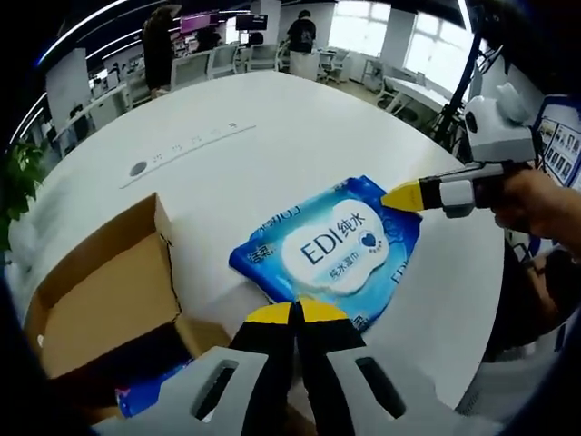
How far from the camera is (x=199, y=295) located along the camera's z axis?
0.155 m

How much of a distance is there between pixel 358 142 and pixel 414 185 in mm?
235

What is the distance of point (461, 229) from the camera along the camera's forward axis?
236 mm

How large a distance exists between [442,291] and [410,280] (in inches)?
2.14

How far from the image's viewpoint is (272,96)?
1.569ft

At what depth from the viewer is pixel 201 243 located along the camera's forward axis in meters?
0.188

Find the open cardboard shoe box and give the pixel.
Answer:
(100, 291)

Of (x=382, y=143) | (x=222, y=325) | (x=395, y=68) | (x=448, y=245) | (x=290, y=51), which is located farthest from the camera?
(x=395, y=68)

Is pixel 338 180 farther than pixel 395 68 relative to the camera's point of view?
No

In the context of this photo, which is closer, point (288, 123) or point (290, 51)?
point (288, 123)

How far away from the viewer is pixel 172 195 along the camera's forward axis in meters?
0.225

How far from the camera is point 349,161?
302 millimetres

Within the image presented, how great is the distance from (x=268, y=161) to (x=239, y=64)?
2.969 m

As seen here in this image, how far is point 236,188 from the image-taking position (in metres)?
0.241

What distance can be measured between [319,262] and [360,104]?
0.569 metres

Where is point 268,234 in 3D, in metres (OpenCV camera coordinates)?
(-0.023, 0.015, 0.149)

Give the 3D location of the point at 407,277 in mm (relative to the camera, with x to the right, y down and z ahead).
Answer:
(124, 69, 184)

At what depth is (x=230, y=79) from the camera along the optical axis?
63.7cm

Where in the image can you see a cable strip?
[186,143]
